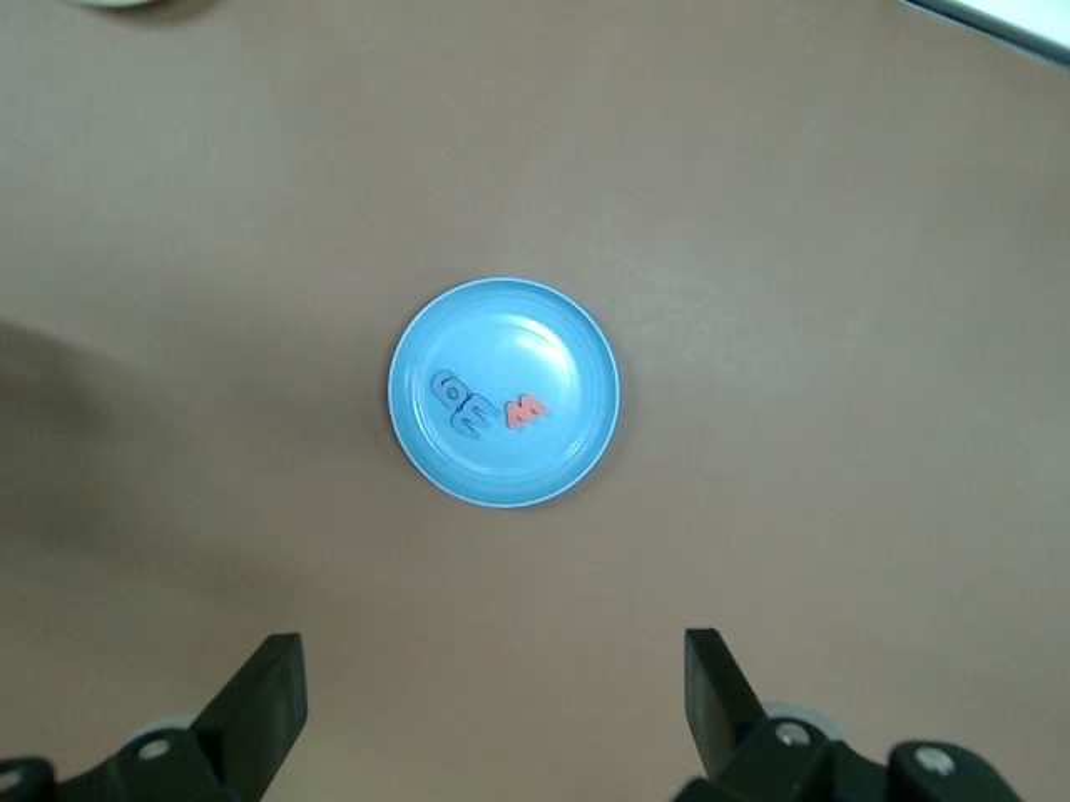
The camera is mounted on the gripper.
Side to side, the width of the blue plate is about 19.6 centimetres.
